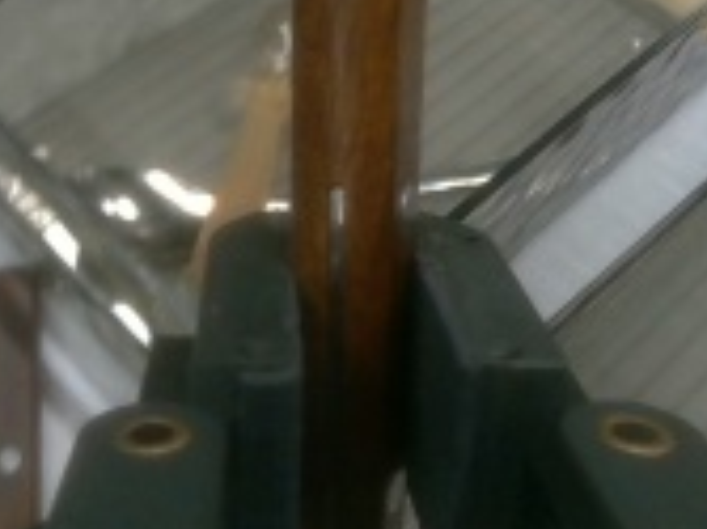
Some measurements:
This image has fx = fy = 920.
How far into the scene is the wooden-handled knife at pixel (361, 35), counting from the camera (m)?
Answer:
0.081 m
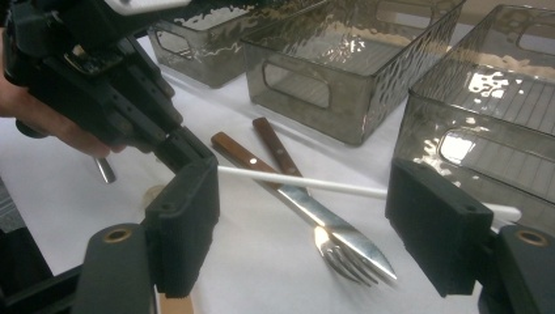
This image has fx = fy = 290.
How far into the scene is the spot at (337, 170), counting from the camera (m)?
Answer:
0.259 m
